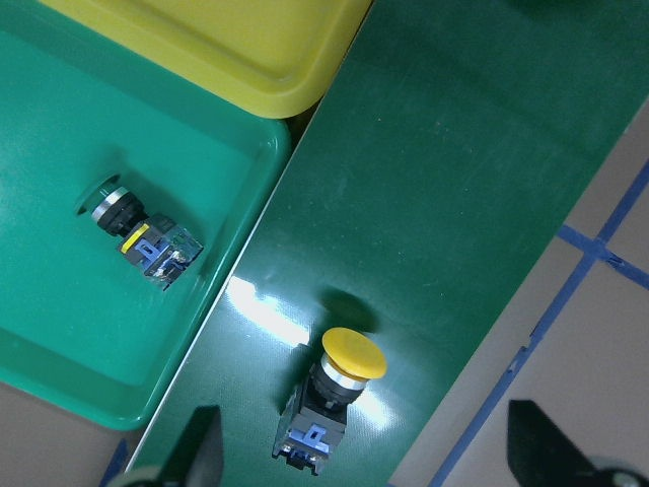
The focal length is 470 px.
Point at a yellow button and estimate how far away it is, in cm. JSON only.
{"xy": [352, 350], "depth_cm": 25.4}
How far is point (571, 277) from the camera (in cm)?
34.9
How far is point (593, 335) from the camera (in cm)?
36.1
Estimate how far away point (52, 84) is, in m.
0.304
